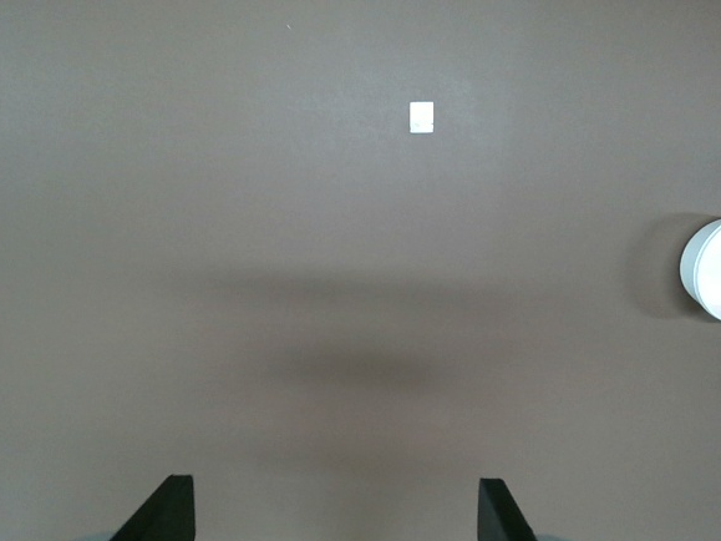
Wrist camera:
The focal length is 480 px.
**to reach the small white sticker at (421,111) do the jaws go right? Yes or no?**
yes

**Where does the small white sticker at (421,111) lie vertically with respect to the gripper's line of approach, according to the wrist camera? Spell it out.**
up nine inches

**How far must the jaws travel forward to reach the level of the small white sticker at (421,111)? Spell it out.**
fourteen inches

